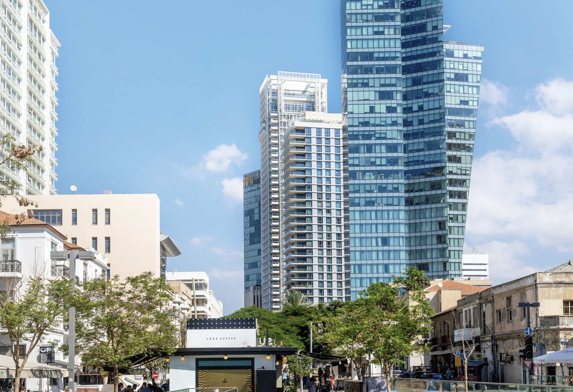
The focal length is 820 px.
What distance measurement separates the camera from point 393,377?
42.4 metres

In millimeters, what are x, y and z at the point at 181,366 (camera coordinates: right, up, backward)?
(-4175, -6779, -32880)

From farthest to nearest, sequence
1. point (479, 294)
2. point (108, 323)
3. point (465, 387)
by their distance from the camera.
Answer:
point (479, 294) → point (108, 323) → point (465, 387)

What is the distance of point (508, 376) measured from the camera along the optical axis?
6052cm

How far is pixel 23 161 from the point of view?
48.2 ft

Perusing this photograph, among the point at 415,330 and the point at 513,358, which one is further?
the point at 513,358

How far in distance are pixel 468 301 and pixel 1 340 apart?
40748 mm

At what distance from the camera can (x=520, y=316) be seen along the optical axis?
58.5m

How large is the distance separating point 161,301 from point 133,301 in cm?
146

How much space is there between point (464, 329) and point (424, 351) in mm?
32607

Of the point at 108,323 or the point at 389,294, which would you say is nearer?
the point at 108,323

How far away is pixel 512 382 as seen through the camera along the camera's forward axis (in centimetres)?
5762

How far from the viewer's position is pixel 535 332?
5499 cm

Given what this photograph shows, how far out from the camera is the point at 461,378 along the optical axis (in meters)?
52.3

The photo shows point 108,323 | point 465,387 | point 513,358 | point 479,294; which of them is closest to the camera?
point 465,387

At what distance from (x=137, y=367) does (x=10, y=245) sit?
16.2 meters

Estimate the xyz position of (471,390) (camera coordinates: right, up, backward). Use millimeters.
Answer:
(5185, -5449, -23540)

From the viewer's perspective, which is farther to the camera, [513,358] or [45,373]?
[513,358]

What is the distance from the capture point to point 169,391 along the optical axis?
27375mm

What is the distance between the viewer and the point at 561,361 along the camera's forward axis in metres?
34.4

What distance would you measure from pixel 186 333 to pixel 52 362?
26.4ft

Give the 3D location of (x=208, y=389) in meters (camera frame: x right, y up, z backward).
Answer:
(-2.81, -6.92, -29.62)

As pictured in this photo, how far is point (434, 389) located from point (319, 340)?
33171 millimetres
